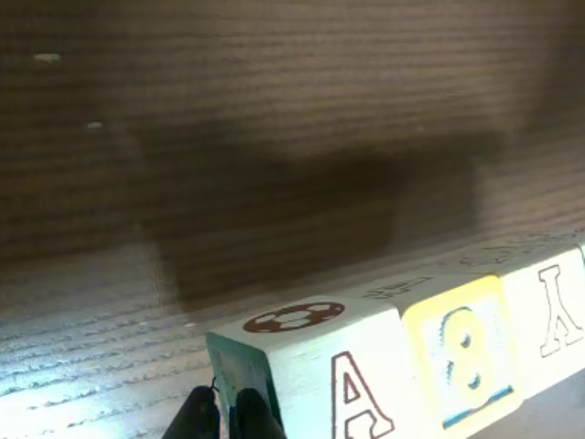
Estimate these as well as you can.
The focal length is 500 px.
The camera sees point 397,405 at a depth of 0.10m.
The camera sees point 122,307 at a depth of 0.12m.
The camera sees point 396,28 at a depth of 0.16m.
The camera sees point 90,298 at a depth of 0.12m.
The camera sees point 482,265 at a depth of 0.12m.
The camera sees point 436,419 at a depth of 0.10m.
